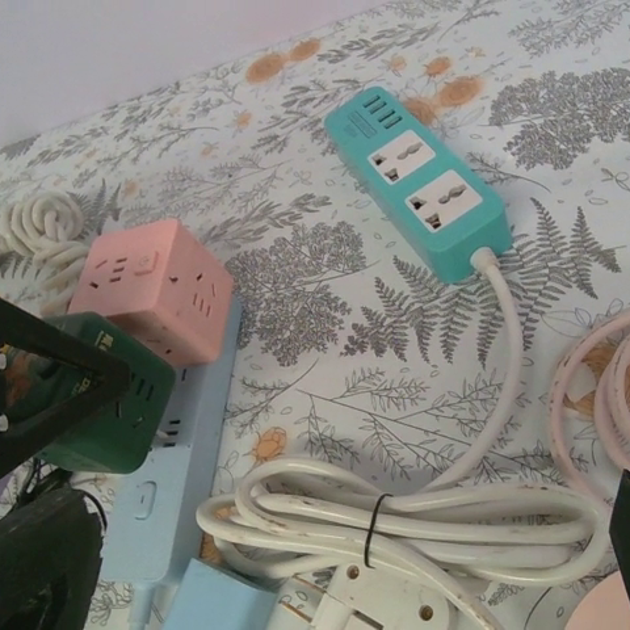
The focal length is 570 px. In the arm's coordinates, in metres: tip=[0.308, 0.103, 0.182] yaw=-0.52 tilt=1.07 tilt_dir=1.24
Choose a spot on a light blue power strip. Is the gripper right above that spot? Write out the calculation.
Light blue power strip: at (154, 537)
Spot straight below the gripper: (507, 628)
Error right in the image ≈ -0.163 m
Error up in the image ≈ 0.041 m
Image right, in the arm's axes = (cos(yaw), sin(yaw)) = (cos(-0.52), sin(-0.52)) = (0.868, -0.497)
Image up, in the arm's axes = (-sin(yaw), cos(yaw)) = (0.497, 0.868)
Move = error right × image right + error up × image up = -0.163 × (0.868, -0.497) + 0.041 × (0.497, 0.868) = (-0.121, 0.117) m
Target = tip + move = (0.308, 0.103) + (-0.121, 0.117) = (0.187, 0.220) m
Distance to move = √((-0.121)² + 0.117²) = 0.168 m
Lined up (within 0.02 m)? 0.168 ≥ 0.02, so no
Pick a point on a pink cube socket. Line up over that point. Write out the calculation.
Pink cube socket: at (154, 282)
Spot straight below the gripper: (507, 628)
Error right in the image ≈ -0.142 m
Error up in the image ≈ 0.147 m
Image right, in the arm's axes = (cos(yaw), sin(yaw)) = (cos(-0.52), sin(-0.52)) = (0.868, -0.497)
Image up, in the arm's axes = (-sin(yaw), cos(yaw)) = (0.497, 0.868)
Move = error right × image right + error up × image up = -0.142 × (0.868, -0.497) + 0.147 × (0.497, 0.868) = (-0.050, 0.198) m
Target = tip + move = (0.308, 0.103) + (-0.050, 0.198) = (0.258, 0.301) m
Distance to move = √((-0.050)² + 0.198²) = 0.204 m
Already lined up (within 0.02 m)? 0.204 ≥ 0.02, so no
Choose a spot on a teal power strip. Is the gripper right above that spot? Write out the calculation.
Teal power strip: at (444, 209)
Spot straight below the gripper: (507, 628)
Error right in the image ≈ -0.002 m
Error up in the image ≈ 0.201 m
Image right, in the arm's axes = (cos(yaw), sin(yaw)) = (cos(-0.52), sin(-0.52)) = (0.868, -0.497)
Image up, in the arm's axes = (-sin(yaw), cos(yaw)) = (0.497, 0.868)
Move = error right × image right + error up × image up = -0.002 × (0.868, -0.497) + 0.201 × (0.497, 0.868) = (0.098, 0.175) m
Target = tip + move = (0.308, 0.103) + (0.098, 0.175) = (0.406, 0.278) m
Distance to move = √(0.098² + 0.175²) = 0.201 m
Lined up (within 0.02 m)? 0.201 ≥ 0.02, so no
